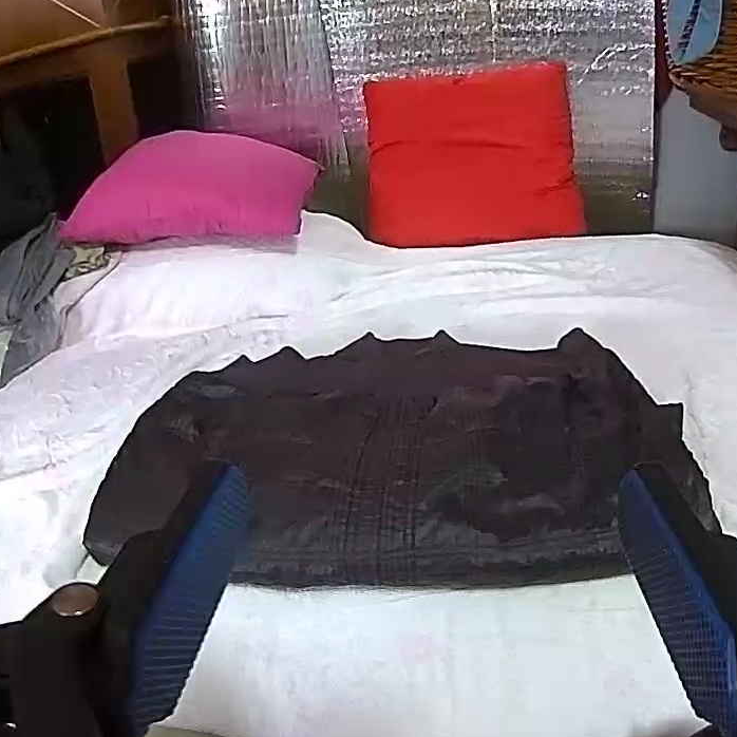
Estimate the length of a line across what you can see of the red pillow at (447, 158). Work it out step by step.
Actual size ~ 40.4 cm
Edges: (369, 166), (573, 147)
Size in pixels = sqrt((573 - 369)**2 + (166 - 147)**2) = 205 px
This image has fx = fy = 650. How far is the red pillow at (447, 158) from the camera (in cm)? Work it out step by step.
Depth = focal length * actual size / size in pixels = 650 * 40.4 / 205 = 128.1 cm
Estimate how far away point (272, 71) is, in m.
1.323
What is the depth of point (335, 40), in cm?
129.3
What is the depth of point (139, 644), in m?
0.072
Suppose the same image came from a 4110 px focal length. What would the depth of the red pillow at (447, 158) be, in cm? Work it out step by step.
Depth = focal length * actual size / size in pixels = 4110 * 40.4 / 205 = 810.0 cm
